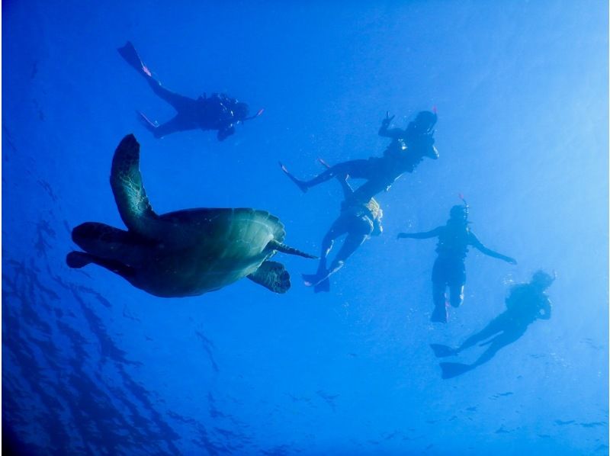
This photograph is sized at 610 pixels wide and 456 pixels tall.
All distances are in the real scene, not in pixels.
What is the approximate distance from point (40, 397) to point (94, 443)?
5.39m

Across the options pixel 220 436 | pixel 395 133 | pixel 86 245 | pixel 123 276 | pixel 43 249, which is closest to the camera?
pixel 86 245

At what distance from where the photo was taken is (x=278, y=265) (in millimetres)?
5305

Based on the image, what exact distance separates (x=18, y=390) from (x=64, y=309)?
8.15 m

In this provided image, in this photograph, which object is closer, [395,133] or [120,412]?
[395,133]

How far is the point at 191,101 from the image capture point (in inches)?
527

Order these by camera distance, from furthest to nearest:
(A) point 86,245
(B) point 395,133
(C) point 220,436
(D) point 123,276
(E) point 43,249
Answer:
(C) point 220,436 > (E) point 43,249 > (B) point 395,133 > (D) point 123,276 > (A) point 86,245

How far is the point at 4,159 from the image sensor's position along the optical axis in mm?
20109

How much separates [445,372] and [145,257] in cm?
1559

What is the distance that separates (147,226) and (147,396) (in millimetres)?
26311

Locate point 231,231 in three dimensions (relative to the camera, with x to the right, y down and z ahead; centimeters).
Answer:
(-89, 4, 379)

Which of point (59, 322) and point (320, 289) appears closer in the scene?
point (320, 289)

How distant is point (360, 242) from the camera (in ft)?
40.0

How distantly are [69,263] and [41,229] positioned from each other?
22550 millimetres

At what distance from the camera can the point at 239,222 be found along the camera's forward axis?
3785 mm

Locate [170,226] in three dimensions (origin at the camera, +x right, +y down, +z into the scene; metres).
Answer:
(-1.54, -0.02, 3.57)

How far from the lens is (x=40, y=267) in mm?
21547

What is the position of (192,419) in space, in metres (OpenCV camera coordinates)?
(-9.01, 15.30, 24.98)

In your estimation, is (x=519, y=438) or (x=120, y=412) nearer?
(x=120, y=412)

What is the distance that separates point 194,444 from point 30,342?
591 inches

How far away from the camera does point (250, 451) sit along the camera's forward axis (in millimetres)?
27906

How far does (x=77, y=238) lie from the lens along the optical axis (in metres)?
3.29

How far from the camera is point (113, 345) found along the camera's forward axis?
906 inches
